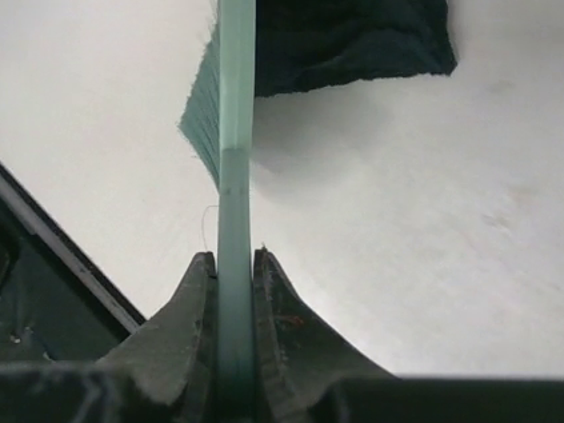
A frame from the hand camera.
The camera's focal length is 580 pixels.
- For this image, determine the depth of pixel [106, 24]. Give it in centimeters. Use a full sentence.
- Along the camera's viewing axis, pixel [106, 24] is 29 centimetres out.
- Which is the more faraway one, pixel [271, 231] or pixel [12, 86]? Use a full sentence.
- Comparing pixel [271, 231] with pixel [12, 86], the object at greater depth is pixel [12, 86].
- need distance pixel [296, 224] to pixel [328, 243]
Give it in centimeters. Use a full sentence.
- Measured in 3D, the distance from pixel [296, 224] to pixel [328, 243] is 2 centimetres.
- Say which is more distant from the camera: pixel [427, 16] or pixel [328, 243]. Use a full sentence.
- Between pixel [427, 16] and pixel [328, 243], the more distant from the lens is pixel [328, 243].
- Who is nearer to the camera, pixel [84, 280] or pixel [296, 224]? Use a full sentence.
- Between pixel [296, 224] and pixel [84, 280], the nearer to the camera turns out to be pixel [296, 224].
